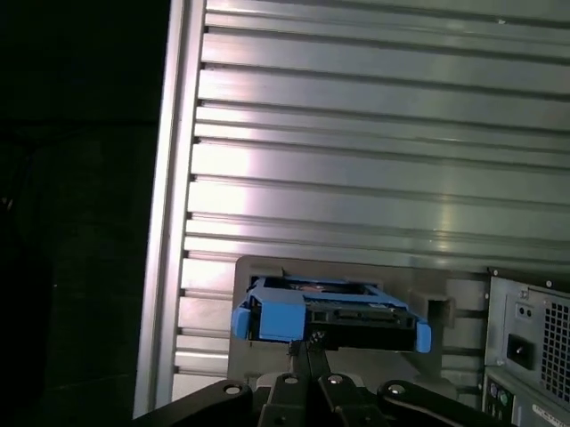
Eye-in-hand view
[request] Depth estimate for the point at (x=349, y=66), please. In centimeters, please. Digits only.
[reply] 37
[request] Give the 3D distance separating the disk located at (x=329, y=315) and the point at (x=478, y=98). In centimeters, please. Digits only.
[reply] 31
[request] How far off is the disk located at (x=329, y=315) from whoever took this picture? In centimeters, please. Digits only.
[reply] 21
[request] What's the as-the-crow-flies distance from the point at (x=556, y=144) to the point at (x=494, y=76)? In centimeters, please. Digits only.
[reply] 10
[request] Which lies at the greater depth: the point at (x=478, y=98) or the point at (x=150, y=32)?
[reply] point at (x=150, y=32)
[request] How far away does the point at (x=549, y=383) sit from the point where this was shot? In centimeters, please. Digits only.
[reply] 29
